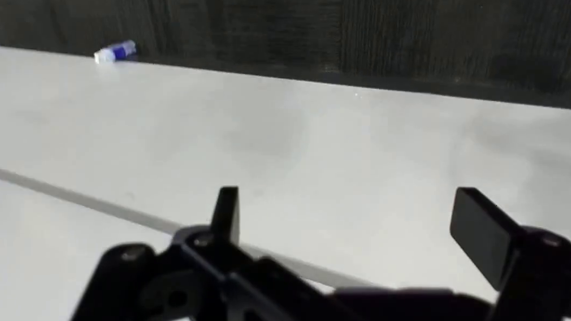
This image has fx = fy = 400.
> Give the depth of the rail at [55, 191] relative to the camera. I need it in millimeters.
796
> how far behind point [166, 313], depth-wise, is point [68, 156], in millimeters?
771
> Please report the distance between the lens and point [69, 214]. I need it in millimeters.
726
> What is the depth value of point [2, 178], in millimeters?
864
